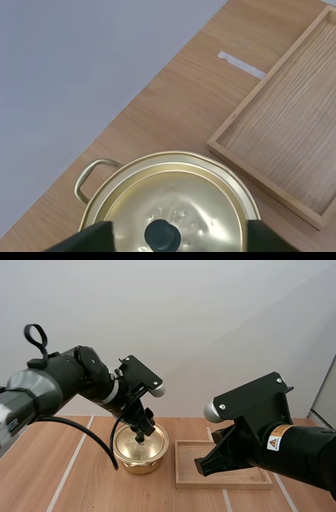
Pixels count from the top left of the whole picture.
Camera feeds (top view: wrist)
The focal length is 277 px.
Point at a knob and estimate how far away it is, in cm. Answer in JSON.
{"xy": [163, 236], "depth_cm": 22.1}
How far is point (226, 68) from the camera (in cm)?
39.4
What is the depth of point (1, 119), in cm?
31.5
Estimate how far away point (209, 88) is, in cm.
38.7
